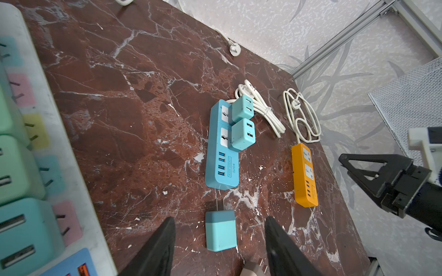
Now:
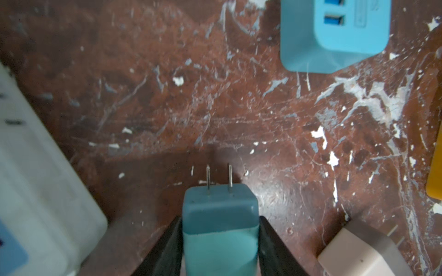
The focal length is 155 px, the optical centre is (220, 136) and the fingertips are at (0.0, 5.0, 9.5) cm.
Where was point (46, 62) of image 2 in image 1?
[104, 185]
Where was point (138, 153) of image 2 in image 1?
[141, 232]
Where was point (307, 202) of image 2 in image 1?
[224, 254]
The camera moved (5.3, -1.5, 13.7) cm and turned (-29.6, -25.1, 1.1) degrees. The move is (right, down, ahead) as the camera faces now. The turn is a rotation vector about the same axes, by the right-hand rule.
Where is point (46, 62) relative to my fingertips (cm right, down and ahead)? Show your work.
Match in image 1: (104, 185)
Lens distortion: small
Corrected for the turn = (104, 185) rotated by (29.6, 25.1, -1.1) degrees = (190, 102)
Shift in x = 190 - 46 = 144 px
Pixels from centre = 190 - 220 = -30 px
Depth = (focal length · move right - pixels from centre · move ahead) / shift = (155 · 5.3 - (-30) · 13.7) / 144 = (821.5 - (-411)) / 144 = 1232.5 / 144 = 8.6 cm
Right of the camera ≈ -9.7 cm
Down from the camera ≈ -3.8 cm
Offset = (right, down, depth) - fingertips = (-9.7, -3.8, 8.6) - (0.0, 5.0, 9.5) = (-9.7, -8.8, -0.9) cm
Between the fingers? no
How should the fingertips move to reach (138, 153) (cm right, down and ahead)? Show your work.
Match in image 1: (141, 232)
Lens distortion: small
Corrected for the turn = (141, 232) rotated by (29.6, 25.1, -1.1) degrees = (222, 137)
Shift in x = 222 - 138 = 84 px
Pixels from centre = 222 - 220 = 2 px
Depth = (focal length · move right - pixels from centre · move ahead) / shift = (155 · 5.3 - 2 · 13.7) / 84 = (821.5 - 27.4) / 84 = 794.1 / 84 = 9.5 cm
Right of the camera = (x - centre x) · depth / focal length = (138 - 220) · 9.5 / 155 = -5.0 cm
Down from the camera = (y - centre y) · depth / focal length = (153 - 136) · 9.5 / 155 = 1.0 cm
Offset = (right, down, depth) - fingertips = (-5.0, 1.0, 9.5) - (0.0, 5.0, 9.5) = (-5.0, -4.0, 0.0) cm
Between the fingers? no
